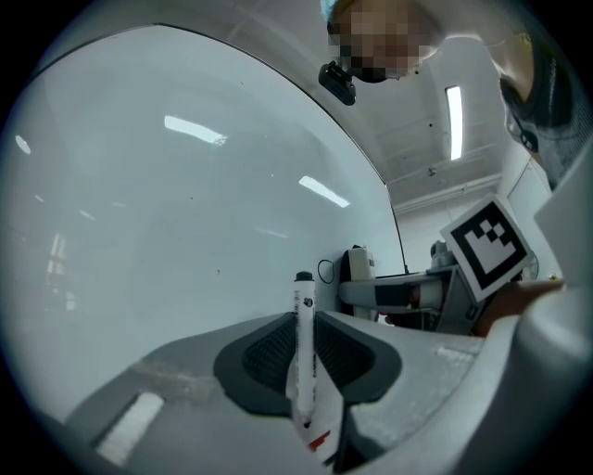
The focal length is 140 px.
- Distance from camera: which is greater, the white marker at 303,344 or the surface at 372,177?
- The surface at 372,177.
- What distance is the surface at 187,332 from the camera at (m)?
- 0.067 m.
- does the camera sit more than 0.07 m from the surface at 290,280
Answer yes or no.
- Yes.
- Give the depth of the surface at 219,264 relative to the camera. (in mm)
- 93 mm.
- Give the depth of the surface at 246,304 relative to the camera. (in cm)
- 9.9 cm.
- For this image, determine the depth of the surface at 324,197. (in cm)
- 20.5 cm.
